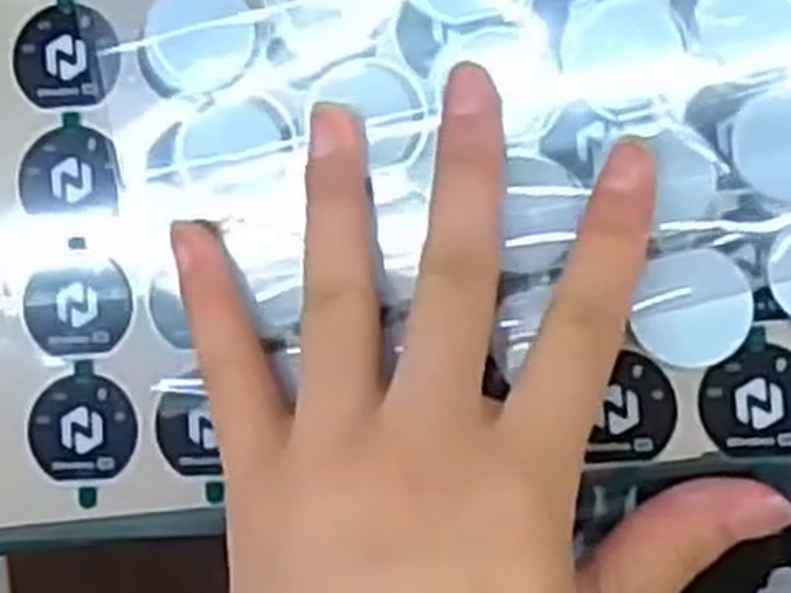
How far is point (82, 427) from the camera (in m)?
0.256
